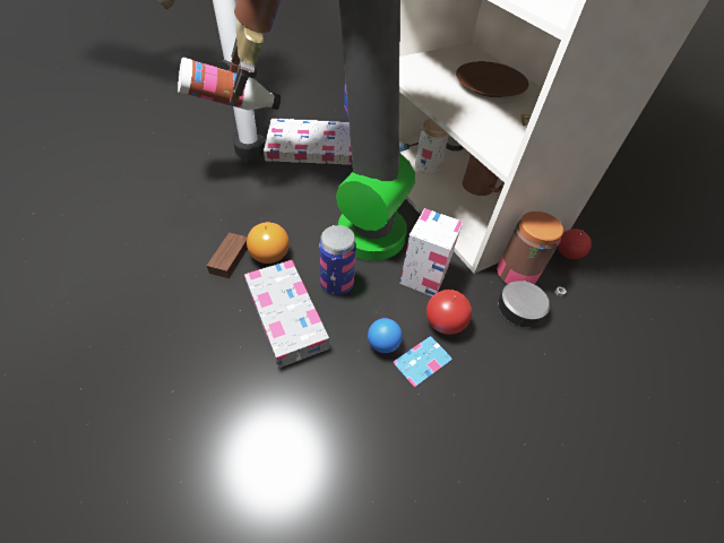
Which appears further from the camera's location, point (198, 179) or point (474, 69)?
point (198, 179)

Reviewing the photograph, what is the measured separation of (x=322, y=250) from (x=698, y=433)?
0.654 metres

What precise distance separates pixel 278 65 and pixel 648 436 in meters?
1.339

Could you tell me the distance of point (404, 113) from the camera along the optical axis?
1049 millimetres

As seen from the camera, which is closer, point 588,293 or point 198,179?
point 588,293

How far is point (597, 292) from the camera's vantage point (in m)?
0.834

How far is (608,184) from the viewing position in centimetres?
105.5

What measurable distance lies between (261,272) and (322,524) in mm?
411

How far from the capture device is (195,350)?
0.705m

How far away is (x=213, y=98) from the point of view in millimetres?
789

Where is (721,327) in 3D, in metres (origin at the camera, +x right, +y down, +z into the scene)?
(0.667, 0.104, 0.797)

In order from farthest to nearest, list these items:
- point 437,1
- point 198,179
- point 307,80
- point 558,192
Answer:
point 307,80 → point 198,179 → point 437,1 → point 558,192

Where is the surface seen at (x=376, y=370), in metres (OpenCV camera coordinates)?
(0.023, 0.162, 0.700)

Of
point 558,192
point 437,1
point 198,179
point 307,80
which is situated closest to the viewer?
point 558,192

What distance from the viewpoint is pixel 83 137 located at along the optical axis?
1.054 m

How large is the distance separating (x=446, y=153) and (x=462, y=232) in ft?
0.921

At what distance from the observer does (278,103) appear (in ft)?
2.764

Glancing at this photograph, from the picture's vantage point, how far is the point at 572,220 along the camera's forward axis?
2.975ft

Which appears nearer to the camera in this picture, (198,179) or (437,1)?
(437,1)

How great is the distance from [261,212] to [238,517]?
1.904 ft

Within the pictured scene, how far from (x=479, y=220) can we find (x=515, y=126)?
218 millimetres

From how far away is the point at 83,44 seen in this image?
1.364m

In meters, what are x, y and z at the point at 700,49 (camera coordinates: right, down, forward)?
(1.288, -0.845, 1.630)
